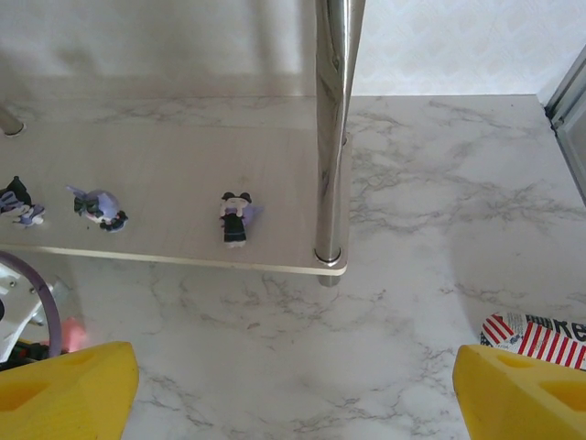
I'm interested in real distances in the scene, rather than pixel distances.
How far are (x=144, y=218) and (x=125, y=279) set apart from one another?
0.090m

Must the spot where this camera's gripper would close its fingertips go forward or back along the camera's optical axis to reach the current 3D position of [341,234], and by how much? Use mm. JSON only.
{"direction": "forward", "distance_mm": 295}

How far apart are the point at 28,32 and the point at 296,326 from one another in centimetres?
58.6

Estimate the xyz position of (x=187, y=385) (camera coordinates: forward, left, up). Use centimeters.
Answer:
(38.1, 11.2, -17.3)

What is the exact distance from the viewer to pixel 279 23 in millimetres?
506

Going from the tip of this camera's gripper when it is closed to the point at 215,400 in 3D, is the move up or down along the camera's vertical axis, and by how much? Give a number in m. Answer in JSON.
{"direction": "down", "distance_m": 0.148}

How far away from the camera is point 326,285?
429mm

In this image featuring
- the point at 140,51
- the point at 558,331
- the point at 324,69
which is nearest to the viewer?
the point at 324,69

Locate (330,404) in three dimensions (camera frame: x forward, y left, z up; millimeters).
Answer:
(363, -38, -184)

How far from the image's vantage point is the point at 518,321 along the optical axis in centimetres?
36.0

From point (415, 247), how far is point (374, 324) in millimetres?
115

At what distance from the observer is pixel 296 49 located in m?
0.538

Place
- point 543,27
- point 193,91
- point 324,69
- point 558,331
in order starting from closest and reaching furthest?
point 324,69 → point 558,331 → point 543,27 → point 193,91

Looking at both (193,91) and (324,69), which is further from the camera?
(193,91)

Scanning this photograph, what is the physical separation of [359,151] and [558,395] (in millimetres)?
491

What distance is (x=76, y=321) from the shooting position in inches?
16.76

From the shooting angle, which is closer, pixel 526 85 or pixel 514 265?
pixel 514 265

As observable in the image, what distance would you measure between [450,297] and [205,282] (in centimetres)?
29.0

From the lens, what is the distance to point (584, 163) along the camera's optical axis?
514 mm

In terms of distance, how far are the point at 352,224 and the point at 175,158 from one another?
0.246 metres

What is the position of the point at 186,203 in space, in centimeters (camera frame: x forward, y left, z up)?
(42.6, 12.6, 2.3)

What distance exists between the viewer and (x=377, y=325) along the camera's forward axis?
1.318 feet

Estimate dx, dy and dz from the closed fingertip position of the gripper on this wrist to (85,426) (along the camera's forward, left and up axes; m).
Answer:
(-0.020, 0.043, -0.005)

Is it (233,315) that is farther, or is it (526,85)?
(526,85)

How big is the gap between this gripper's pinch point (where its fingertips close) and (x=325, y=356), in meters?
0.316

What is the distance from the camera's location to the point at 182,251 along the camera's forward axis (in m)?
0.392

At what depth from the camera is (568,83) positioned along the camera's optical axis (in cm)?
54.7
